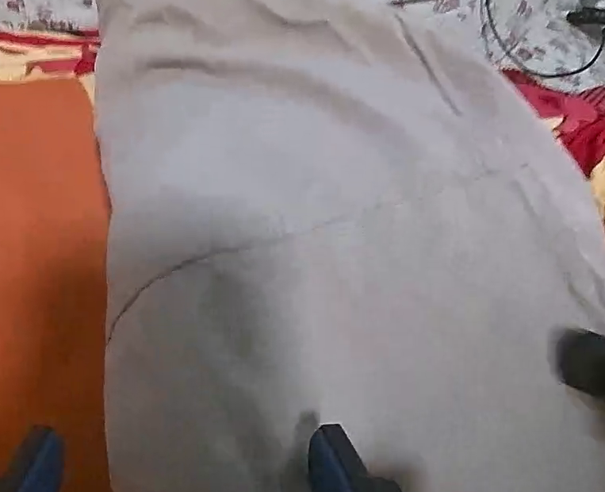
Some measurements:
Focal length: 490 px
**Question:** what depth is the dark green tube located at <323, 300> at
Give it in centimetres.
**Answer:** not found

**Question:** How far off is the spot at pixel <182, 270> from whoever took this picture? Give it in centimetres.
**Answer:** 13.5

